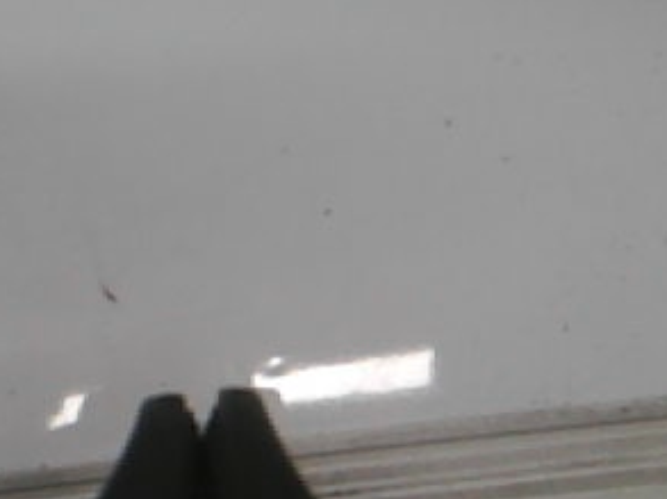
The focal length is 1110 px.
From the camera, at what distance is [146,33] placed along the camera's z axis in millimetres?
178

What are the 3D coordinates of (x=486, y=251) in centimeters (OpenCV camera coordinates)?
(2.4, 0.0, 18.4)

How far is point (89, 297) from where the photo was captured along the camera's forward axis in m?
0.175

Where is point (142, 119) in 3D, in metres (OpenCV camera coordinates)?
(-0.031, -0.021, 0.177)

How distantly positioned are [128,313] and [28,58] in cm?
4.4

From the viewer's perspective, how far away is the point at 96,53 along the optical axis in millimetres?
176

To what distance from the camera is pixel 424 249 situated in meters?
0.183

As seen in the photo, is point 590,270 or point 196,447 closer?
point 196,447

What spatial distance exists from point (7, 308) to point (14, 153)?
0.081ft

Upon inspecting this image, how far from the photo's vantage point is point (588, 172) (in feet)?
0.614

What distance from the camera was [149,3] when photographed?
17.8cm

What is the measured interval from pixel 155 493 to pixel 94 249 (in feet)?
0.293

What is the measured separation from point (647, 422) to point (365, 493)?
0.146ft

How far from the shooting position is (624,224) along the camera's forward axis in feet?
0.615

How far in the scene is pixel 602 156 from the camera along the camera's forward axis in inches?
7.39

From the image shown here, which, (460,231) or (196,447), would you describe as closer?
(196,447)

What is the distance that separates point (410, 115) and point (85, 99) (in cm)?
5.3

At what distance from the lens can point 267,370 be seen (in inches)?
6.99

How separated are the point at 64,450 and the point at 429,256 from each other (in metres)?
0.065

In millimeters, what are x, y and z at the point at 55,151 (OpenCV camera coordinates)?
(-44, -16, 175)
